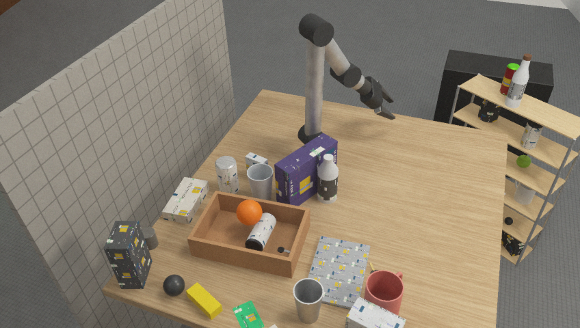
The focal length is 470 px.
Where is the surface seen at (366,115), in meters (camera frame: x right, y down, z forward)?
(0.301, -0.190, 1.869)

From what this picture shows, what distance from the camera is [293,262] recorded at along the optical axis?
1.27m

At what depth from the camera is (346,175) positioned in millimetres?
1603

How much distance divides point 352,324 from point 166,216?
664 millimetres

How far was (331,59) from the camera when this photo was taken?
1.43 meters

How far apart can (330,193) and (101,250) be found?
0.74m

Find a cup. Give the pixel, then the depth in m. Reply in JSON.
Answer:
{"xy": [262, 186], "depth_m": 1.448}

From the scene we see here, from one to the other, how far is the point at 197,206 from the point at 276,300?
0.42 metres

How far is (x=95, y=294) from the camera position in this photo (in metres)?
1.51

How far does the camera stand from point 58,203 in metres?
1.27

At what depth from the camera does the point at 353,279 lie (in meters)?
1.27

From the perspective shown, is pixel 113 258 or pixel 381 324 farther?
pixel 113 258

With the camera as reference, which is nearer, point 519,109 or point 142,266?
point 142,266

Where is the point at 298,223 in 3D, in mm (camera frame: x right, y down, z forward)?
(26, 178, 1427)

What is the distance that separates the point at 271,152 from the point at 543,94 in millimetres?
1593

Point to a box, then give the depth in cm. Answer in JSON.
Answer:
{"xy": [128, 254], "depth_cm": 118.2}

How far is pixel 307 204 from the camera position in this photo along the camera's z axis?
4.937ft

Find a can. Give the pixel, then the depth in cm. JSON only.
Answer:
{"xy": [260, 232], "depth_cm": 132.8}

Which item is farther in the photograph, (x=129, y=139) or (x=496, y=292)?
(x=129, y=139)

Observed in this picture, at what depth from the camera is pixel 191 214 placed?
57.46 inches
